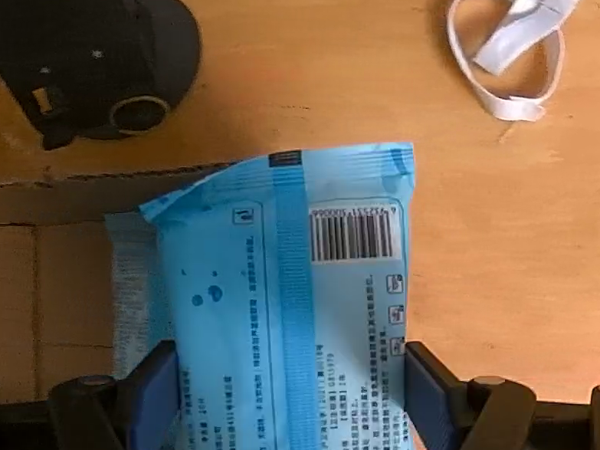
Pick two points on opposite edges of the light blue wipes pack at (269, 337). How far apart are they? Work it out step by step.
True span ≈ 5.4 cm
Edge pixels: (174, 340), (404, 334)
Span in pixels = √((404 - 174)² + (340 - 334)²) = 230 px
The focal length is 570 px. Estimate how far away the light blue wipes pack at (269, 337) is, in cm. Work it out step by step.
Distance = focal length · true span / span in pixels = 570 · 5.4 / 230 = 13.4 cm
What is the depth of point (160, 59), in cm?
28.9
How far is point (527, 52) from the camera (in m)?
0.272
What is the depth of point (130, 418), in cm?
9.4
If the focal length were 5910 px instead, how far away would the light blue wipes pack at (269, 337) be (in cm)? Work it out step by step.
Distance = focal length · true span / span in pixels = 5910 · 5.4 / 230 = 138.8 cm
